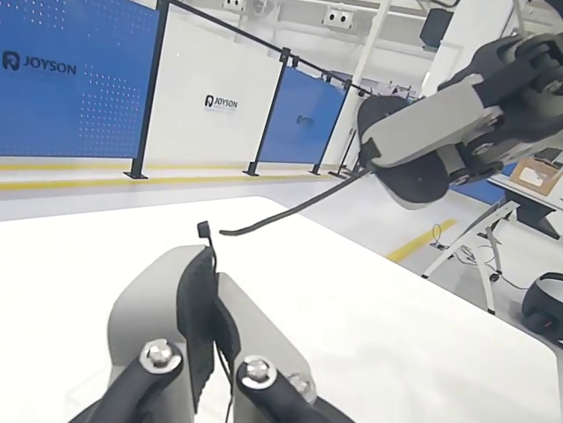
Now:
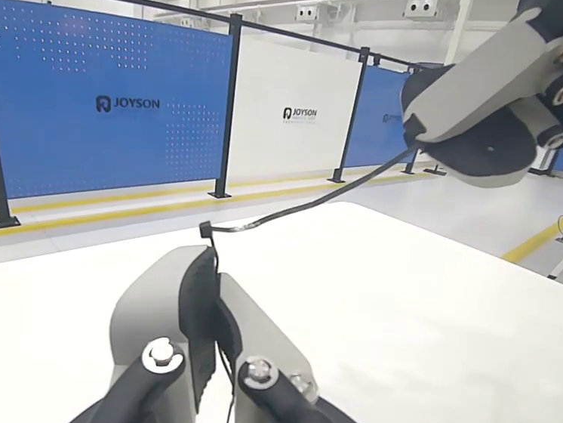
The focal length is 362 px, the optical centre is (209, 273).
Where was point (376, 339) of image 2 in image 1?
[283, 328]
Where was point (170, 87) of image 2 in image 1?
[89, 55]
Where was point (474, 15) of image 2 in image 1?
[383, 34]
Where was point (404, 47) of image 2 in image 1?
[320, 54]
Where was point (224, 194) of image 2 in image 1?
[140, 175]
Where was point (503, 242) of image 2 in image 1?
[388, 244]
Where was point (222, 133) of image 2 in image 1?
[142, 112]
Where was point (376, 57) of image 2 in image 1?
[295, 59]
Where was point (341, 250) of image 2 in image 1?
[255, 243]
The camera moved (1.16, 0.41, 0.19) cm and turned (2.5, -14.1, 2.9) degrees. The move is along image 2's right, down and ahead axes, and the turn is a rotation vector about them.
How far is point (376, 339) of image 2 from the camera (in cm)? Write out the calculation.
Same point in image 1: (283, 328)
Lens distortion: small
With the camera's turn undone = (283, 328) rotated by (-2.5, 14.1, -2.9) degrees = (387, 343)
Shift in x = 387 − 376 = 11 px
Pixels from centre = 387 − 209 = 178 px
Depth = (focal length × move right − pixels from centre × move ahead) ÷ shift = (362 × 1.16 − 178 × 0.19) ÷ 11 = (419.92 − 33.82) ÷ 11 = 386.1 ÷ 11 = 35.1 cm
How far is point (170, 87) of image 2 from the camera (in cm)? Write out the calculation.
Same point in image 1: (89, 55)
Lens distortion: too large to triangulate
Depth ≈ 216.6 cm
